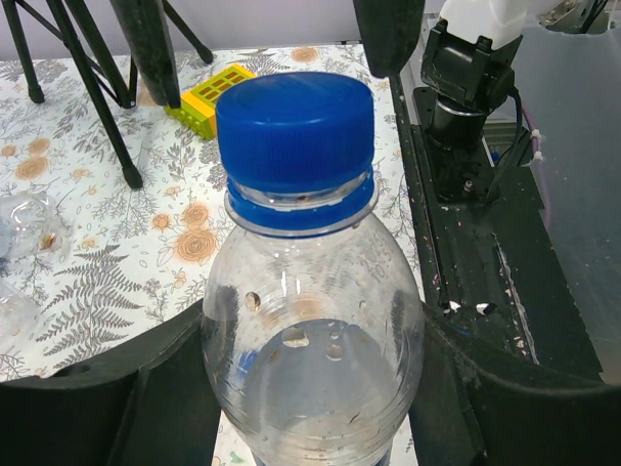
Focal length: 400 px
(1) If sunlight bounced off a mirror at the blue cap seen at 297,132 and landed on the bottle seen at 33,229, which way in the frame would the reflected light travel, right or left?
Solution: left
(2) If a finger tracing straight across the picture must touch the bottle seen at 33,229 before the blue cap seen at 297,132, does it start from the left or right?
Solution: left
